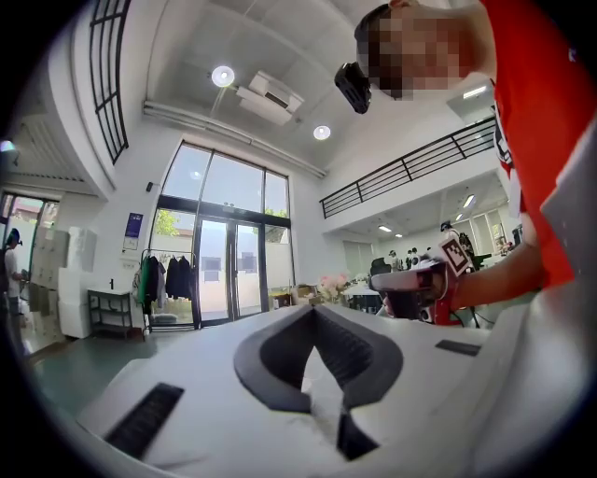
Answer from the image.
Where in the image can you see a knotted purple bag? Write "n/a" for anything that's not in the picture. n/a
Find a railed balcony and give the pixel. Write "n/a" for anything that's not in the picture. column 410, row 167
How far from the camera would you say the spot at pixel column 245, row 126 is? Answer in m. 3.20 meters
